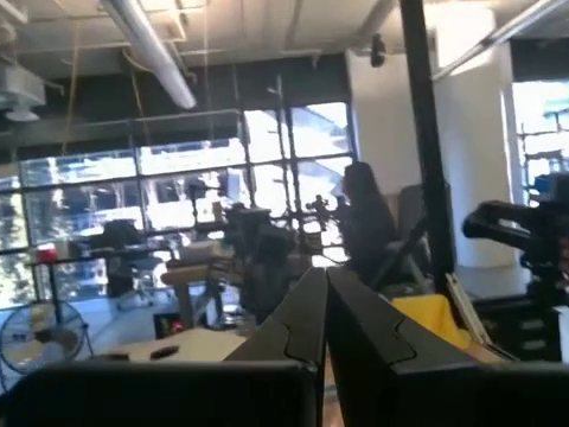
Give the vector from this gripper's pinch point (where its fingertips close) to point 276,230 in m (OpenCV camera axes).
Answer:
(-0.026, 0.008, 0.521)

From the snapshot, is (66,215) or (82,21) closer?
(82,21)

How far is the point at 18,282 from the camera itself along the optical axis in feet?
14.335

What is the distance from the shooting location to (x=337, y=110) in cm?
451.0

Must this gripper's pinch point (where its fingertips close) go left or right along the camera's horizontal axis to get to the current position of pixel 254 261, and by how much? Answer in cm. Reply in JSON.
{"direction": "left", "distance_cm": 6.1}

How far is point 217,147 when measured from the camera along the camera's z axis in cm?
451.6

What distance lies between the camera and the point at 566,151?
422.9 centimetres

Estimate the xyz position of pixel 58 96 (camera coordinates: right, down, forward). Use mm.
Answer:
(-2637, -1364, 4534)

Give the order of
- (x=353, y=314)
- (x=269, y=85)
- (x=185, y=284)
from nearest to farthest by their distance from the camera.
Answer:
1. (x=353, y=314)
2. (x=185, y=284)
3. (x=269, y=85)

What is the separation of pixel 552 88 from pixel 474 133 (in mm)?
1194

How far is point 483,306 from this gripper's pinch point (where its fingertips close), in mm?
816

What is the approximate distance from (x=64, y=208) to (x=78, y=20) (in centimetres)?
200.6

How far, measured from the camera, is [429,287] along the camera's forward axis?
0.793 m

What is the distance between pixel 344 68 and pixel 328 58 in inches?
8.50

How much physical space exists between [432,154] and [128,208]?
4.253m

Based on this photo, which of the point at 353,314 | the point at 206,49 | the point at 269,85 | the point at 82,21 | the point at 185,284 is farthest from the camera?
the point at 269,85

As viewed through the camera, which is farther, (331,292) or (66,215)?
(66,215)

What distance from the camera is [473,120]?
13.467ft

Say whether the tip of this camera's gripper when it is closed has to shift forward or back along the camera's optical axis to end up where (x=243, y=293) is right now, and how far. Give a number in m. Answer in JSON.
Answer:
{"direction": "forward", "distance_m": 0.511}

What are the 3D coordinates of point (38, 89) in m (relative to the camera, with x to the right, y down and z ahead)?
(-2.823, -1.422, 4.458)

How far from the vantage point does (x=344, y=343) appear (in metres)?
0.083

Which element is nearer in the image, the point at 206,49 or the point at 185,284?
the point at 185,284

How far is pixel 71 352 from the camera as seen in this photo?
3.024 meters

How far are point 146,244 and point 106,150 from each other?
1235 millimetres

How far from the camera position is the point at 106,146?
4.501 metres

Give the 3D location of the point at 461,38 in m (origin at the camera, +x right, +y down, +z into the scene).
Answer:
(1.889, -1.863, 4.023)

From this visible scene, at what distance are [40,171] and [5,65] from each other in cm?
114.9
